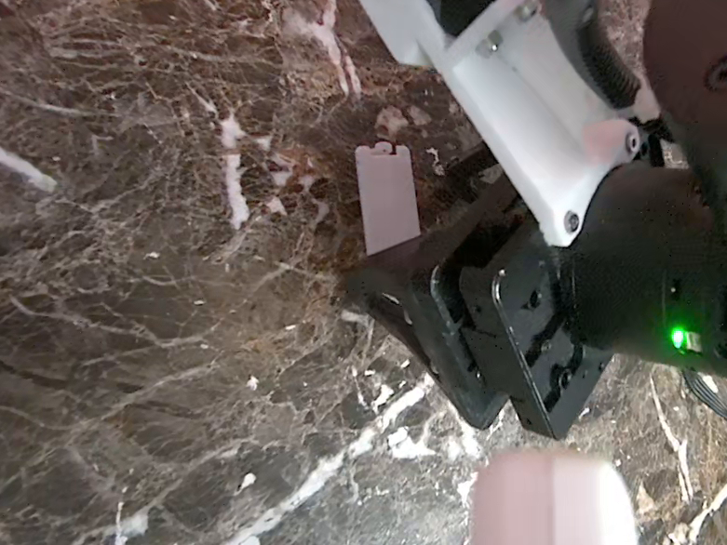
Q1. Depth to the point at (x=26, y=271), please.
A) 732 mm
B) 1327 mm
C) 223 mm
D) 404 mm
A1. C)

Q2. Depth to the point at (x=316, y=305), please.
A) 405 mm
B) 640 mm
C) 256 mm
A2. C)

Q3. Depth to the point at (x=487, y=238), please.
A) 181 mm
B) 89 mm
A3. A)

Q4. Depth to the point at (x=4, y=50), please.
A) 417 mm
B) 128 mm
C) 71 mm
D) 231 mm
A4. D)

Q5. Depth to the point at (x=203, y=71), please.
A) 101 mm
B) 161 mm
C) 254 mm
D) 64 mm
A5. C)

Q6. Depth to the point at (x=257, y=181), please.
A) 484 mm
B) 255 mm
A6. B)

